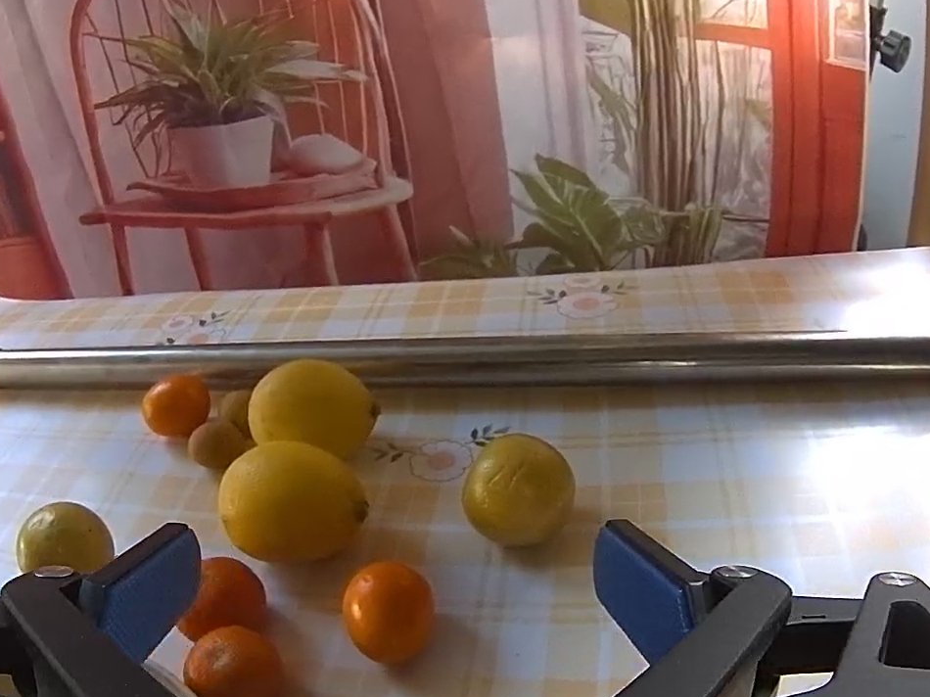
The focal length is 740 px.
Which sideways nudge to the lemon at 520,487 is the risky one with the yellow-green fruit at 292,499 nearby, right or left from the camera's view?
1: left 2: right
1: left
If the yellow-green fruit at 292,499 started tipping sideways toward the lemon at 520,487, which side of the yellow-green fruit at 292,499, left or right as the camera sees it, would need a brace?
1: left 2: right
2: right
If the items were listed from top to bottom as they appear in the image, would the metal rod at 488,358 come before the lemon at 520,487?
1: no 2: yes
2: yes
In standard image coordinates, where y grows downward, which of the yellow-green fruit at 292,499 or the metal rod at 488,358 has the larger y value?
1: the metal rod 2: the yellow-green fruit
2: the yellow-green fruit
